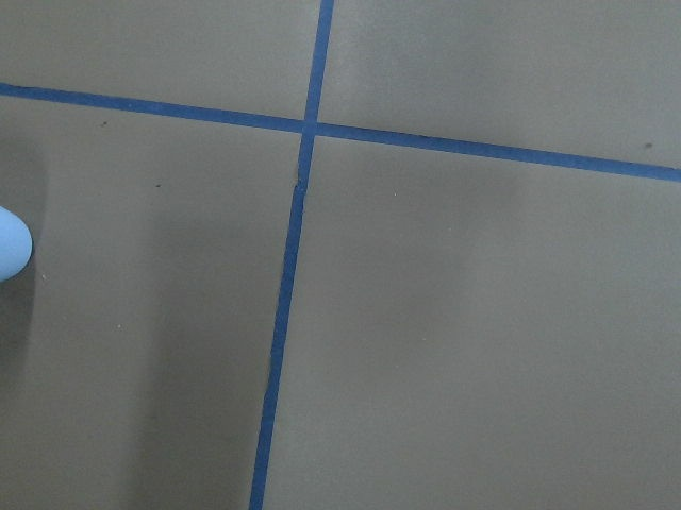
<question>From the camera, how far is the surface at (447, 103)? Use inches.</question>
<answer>14.9 inches.</answer>
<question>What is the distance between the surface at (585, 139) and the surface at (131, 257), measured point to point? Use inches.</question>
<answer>14.2 inches.</answer>
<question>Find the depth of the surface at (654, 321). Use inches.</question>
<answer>14.6 inches.</answer>
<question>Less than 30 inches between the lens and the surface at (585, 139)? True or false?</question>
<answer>True.</answer>
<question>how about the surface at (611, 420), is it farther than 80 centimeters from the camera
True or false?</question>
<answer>False.</answer>
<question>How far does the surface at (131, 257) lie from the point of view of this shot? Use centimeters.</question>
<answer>37.9 centimeters.</answer>
